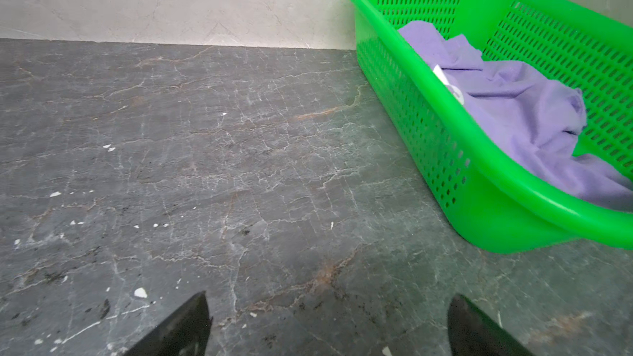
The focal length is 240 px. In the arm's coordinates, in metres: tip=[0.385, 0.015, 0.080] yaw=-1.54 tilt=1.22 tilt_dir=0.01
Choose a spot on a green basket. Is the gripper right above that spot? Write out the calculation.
Green basket: pixel (504, 208)
Spot straight below the gripper: (320, 341)
Offset right in the image: about 0.102 m
Offset up in the image: about 0.050 m
Image right, in the arm's axes = (cos(yaw), sin(yaw)) = (cos(-1.54), sin(-1.54)) = (0.031, -1.000)
Image up, in the arm's axes = (-sin(yaw), cos(yaw)) = (1.000, 0.031)
Move = offset right * image right + offset up * image up = 0.102 * (0.031, -1.000) + 0.050 * (1.000, 0.031) = (0.053, -0.100) m
Goal = tip + move = (0.385, 0.015) + (0.053, -0.100) = (0.438, -0.085) m
Distance to move = sqrt(0.053^2 + (-0.100)^2) = 0.113 m
Lined up (within 0.02 m)? 0.113 >= 0.02, so no
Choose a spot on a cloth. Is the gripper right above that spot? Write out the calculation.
Cloth: pixel (530, 113)
Spot straight below the gripper: (320, 341)
Offset right in the image: about 0.201 m
Offset up in the image: about 0.169 m
Image right, in the arm's axes = (cos(yaw), sin(yaw)) = (cos(-1.54), sin(-1.54)) = (0.031, -1.000)
Image up, in the arm's axes = (-sin(yaw), cos(yaw)) = (1.000, 0.031)
Move = offset right * image right + offset up * image up = 0.201 * (0.031, -1.000) + 0.169 * (1.000, 0.031) = (0.175, -0.196) m
Goal = tip + move = (0.385, 0.015) + (0.175, -0.196) = (0.560, -0.181) m
Distance to move = sqrt(0.175^2 + (-0.196)^2) = 0.263 m
Lined up (within 0.02 m)? 0.263 >= 0.02, so no
